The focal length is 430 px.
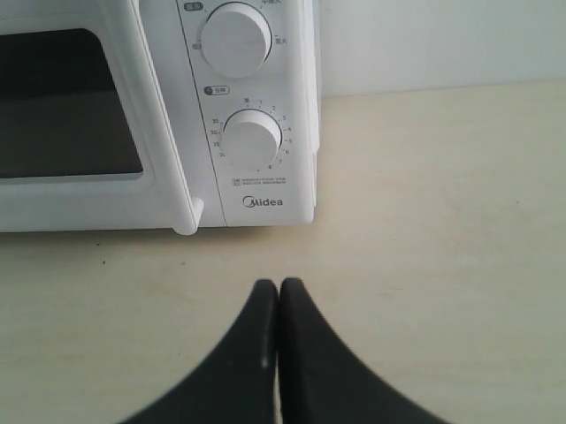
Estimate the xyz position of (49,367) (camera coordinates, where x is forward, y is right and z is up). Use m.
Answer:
(0.306, -0.162, -0.121)

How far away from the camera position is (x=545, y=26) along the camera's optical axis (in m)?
0.549

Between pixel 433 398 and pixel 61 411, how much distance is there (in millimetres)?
228

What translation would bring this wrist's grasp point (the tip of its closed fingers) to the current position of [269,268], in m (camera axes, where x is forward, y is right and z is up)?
(0.238, -0.009, -0.029)

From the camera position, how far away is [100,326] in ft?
1.080

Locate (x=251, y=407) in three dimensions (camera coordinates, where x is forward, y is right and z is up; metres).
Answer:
(0.062, -0.004, -0.030)

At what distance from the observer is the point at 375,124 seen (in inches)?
21.58

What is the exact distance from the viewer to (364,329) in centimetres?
29.8

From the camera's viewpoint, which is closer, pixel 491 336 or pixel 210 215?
pixel 491 336

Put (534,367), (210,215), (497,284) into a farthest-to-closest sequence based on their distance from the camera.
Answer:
(210,215) → (497,284) → (534,367)

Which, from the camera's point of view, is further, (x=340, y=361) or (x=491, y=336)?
(x=491, y=336)

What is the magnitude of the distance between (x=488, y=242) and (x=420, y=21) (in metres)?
0.331

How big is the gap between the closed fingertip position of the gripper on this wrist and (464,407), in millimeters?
186

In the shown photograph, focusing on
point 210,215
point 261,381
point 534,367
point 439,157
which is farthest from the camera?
point 439,157

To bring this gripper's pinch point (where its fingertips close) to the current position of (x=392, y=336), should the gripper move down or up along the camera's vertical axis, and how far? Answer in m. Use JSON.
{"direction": "down", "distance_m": 0.063}

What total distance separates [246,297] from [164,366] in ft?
0.247

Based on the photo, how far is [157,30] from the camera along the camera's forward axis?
0.296 meters

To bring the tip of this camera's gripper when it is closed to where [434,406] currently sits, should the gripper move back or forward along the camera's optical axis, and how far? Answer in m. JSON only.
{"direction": "forward", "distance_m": 0.129}

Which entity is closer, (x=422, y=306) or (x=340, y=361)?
(x=340, y=361)

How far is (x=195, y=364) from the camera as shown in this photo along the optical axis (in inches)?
11.46

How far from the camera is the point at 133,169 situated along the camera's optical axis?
1.157 feet

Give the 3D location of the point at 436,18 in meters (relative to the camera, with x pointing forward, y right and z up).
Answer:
(0.554, 0.195, 0.222)

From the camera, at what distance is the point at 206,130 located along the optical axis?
1.096 feet

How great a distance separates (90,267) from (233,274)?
13.3 centimetres

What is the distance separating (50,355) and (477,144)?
448mm

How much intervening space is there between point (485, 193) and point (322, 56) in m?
0.300

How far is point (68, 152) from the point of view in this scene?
34.7 cm
